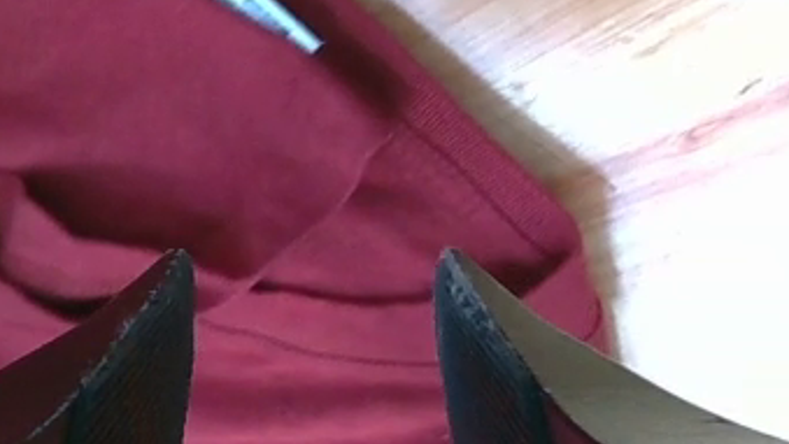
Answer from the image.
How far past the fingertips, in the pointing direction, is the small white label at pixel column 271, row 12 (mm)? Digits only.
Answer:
69
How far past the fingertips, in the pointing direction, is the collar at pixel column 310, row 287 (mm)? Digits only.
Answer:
45
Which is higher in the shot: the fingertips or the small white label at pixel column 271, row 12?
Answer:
the small white label at pixel column 271, row 12
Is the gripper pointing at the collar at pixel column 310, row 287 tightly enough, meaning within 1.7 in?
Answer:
no
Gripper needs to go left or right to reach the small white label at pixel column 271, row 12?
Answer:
left
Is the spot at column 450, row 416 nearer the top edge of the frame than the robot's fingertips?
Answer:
no
